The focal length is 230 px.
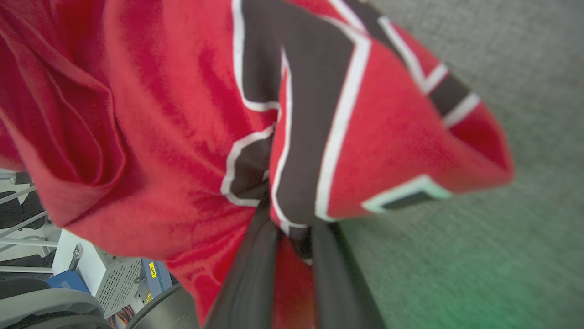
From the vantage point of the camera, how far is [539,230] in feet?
0.17

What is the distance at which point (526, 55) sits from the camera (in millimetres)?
50

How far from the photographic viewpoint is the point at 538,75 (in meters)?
0.05

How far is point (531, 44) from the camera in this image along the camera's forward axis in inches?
1.94

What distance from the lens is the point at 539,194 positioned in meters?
0.05
